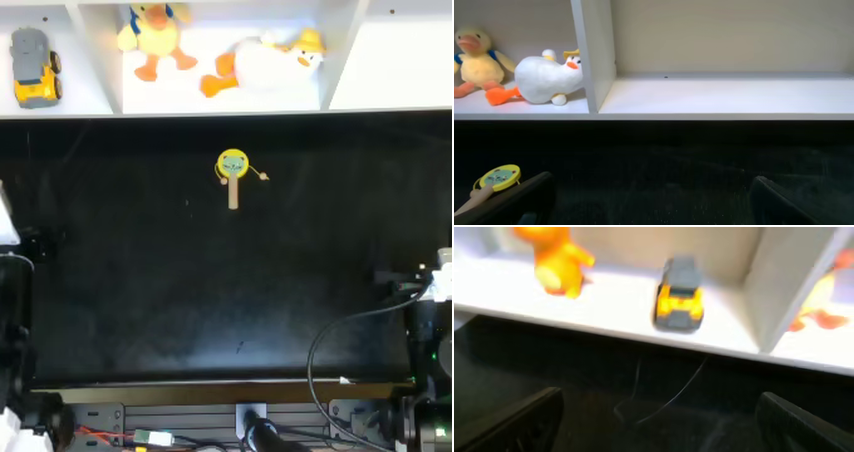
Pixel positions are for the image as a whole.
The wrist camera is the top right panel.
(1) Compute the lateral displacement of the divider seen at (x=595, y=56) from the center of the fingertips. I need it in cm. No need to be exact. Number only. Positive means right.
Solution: -9
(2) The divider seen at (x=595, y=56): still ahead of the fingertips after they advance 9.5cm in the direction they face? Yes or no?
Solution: Yes.
